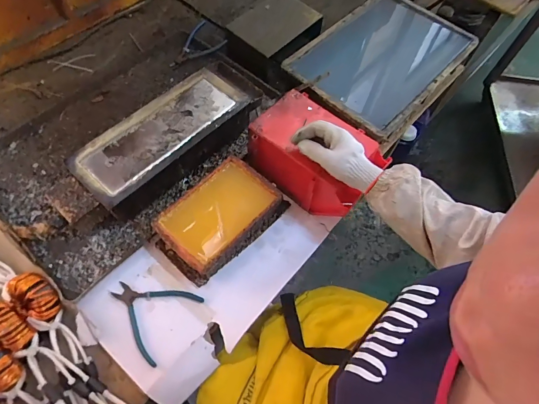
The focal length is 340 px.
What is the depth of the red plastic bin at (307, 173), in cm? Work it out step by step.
Edges: (260, 114), (360, 197)
Real span ≈ 24.6 cm
Span in the image = √((360 - 260)² + (197 - 114)²) = 130 px
Distance from the camera = focal length · real span / span in the image = 340 · 24.6 / 130 = 64.3 cm
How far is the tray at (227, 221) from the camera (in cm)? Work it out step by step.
Edges: (170, 260), (264, 178)
Real span ≈ 23.0 cm
Span in the image = √((264 - 170)² + (260 - 178)²) = 125 px
Distance from the camera = focal length · real span / span in the image = 340 · 23.0 / 125 = 62.6 cm
